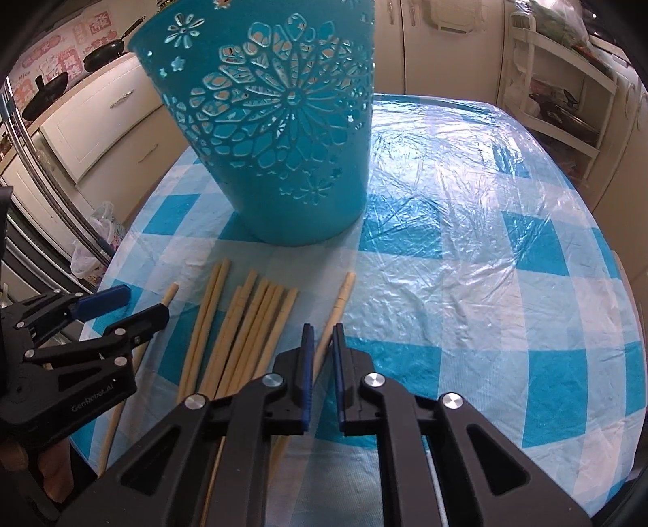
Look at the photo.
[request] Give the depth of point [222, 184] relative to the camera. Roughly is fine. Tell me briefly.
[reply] The depth at point [222, 184] is 129 millimeters.
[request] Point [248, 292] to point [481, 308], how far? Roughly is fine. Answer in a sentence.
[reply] The direct distance between point [248, 292] and point [481, 308] works out to 141 millimeters.
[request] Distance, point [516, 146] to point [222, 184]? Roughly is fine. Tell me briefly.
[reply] The estimated distance from point [222, 184] to point [516, 146] is 309 millimeters.
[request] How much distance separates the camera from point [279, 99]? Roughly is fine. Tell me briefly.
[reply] Point [279, 99] sits 80 millimeters from the camera.
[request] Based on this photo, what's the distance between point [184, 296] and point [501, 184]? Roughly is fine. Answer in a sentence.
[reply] The real-world distance between point [184, 296] and point [501, 184] is approximately 275 millimeters.
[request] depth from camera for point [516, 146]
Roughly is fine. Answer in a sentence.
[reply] Seen from the camera, point [516, 146] lies at a depth of 198 millimeters.
